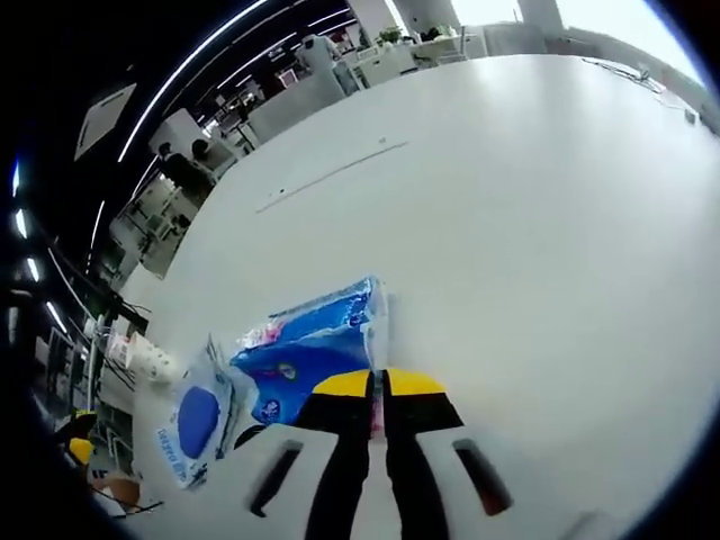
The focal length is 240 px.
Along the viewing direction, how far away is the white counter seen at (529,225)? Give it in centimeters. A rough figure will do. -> Close to 17 cm.
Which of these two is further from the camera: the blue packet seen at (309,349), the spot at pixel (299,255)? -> the spot at pixel (299,255)
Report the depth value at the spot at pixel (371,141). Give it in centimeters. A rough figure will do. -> 39 cm or so.
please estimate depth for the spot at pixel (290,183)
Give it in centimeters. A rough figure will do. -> The camera is 43 cm from the spot at pixel (290,183).
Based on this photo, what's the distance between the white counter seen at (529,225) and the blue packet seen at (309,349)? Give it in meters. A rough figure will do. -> I'd say 0.20 m.
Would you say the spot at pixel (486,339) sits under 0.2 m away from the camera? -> Yes.
